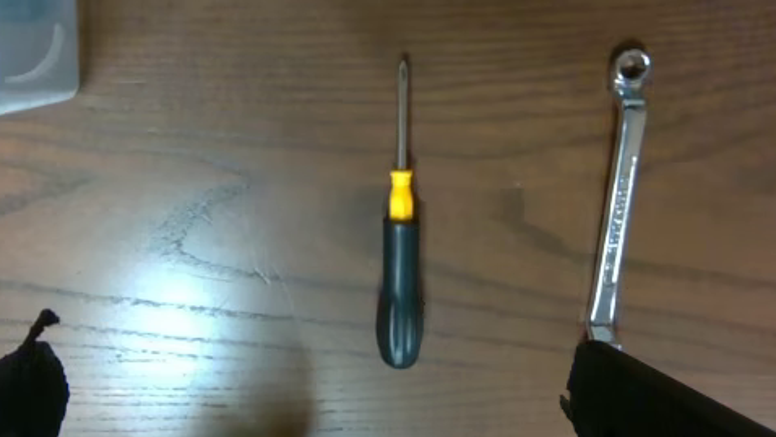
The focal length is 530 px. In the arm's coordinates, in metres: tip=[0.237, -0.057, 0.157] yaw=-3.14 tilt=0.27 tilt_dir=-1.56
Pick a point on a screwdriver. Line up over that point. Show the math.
Screwdriver: at (401, 307)
Where the gripper would land: (315, 209)
Gap right in the image ≈ 0.042 m
Gap up in the image ≈ -0.044 m
Image right, in the arm's axes = (cos(yaw), sin(yaw)) = (cos(-3.14), sin(-3.14)) = (-1.000, -0.002)
Image up, in the arm's axes = (-sin(yaw), cos(yaw)) = (0.002, -1.000)
Move = gap right * image right + gap up * image up = 0.042 * (-1.000, -0.002) + (-0.044) * (0.002, -1.000) = (-0.042, 0.044) m
New position = tip + move = (0.237, -0.057) + (-0.042, 0.044) = (0.195, -0.013) m
Distance to move = sqrt((-0.042)^2 + 0.044^2) = 0.061 m
Already lined up (within 0.02 m)? 0.061 >= 0.02, so no
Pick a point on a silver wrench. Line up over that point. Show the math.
Silver wrench: at (632, 64)
Where the gripper would land: (315, 209)
Gap right in the image ≈ 0.148 m
Gap up in the image ≈ 0.071 m
Image right, in the arm's axes = (cos(yaw), sin(yaw)) = (cos(-3.14), sin(-3.14)) = (-1.000, -0.002)
Image up, in the arm's axes = (-sin(yaw), cos(yaw)) = (0.002, -1.000)
Move = gap right * image right + gap up * image up = 0.148 * (-1.000, -0.002) + 0.071 * (0.002, -1.000) = (-0.148, -0.071) m
New position = tip + move = (0.237, -0.057) + (-0.148, -0.071) = (0.089, -0.128) m
Distance to move = sqrt((-0.148)^2 + (-0.071)^2) = 0.164 m
Already lined up (within 0.02 m)? 0.164 >= 0.02, so no
